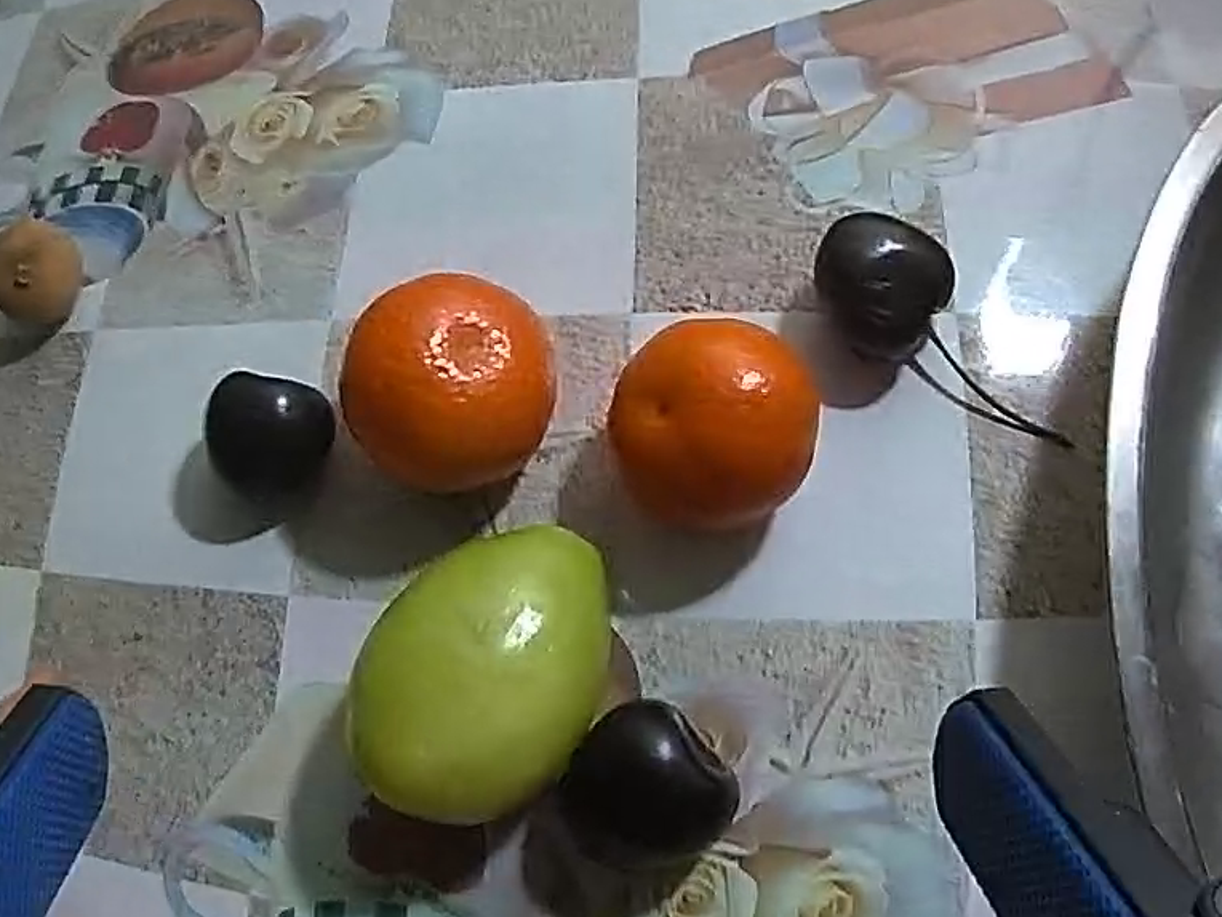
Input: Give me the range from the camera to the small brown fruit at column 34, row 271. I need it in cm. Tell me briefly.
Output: Approximately 21.5 cm.
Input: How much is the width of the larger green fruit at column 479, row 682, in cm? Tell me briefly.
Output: 3.7 cm
